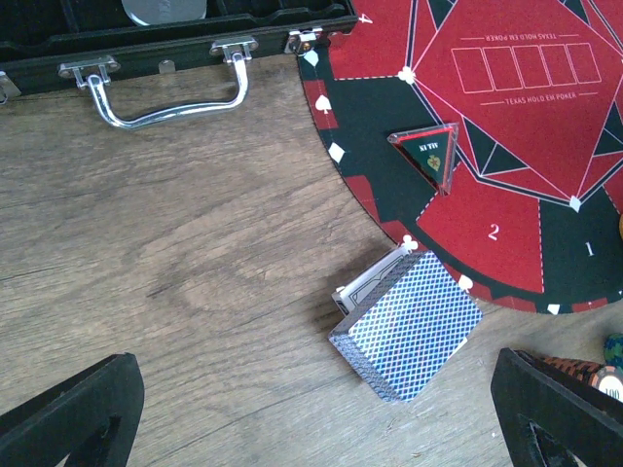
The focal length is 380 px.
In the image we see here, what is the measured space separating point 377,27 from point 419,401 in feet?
1.041

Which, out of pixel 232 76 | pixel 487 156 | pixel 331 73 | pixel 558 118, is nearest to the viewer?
pixel 232 76

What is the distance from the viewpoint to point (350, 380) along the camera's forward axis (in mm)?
278

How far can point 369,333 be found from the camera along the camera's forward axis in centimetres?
24.5

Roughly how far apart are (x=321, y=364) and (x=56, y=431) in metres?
0.221

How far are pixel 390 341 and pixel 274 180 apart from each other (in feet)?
0.468

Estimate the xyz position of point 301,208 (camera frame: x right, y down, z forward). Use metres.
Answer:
(-0.011, -0.021, 0.291)

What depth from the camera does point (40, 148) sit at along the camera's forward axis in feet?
0.810

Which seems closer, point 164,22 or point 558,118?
point 164,22

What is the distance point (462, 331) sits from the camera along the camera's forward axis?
0.863ft

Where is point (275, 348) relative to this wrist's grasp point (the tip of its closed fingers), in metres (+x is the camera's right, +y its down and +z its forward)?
(-0.028, 0.044, 0.172)

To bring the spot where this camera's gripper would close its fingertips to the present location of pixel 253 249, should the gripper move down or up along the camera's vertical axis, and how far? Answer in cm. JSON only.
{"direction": "up", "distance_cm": 2.6}

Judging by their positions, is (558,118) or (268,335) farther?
(558,118)

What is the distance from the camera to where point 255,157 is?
0.944ft

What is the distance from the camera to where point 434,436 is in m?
0.289

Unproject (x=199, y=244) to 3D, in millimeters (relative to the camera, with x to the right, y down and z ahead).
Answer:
(-81, 5, 265)

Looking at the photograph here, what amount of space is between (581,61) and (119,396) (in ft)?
1.683

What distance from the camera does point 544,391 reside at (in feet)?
0.242

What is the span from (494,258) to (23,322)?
0.348 metres

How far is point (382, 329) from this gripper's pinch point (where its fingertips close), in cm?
16.1

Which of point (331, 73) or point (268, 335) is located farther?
point (331, 73)

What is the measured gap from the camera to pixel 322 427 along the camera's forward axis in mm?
267

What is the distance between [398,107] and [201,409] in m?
0.280

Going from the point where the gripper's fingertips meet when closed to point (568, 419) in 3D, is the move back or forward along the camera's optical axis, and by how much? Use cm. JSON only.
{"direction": "back", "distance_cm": 2.9}

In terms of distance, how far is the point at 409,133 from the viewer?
320 millimetres

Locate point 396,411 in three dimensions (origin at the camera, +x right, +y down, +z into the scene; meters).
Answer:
(0.061, 0.130, 0.284)

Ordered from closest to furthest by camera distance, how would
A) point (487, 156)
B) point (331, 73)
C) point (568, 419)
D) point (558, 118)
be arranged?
point (568, 419)
point (331, 73)
point (487, 156)
point (558, 118)
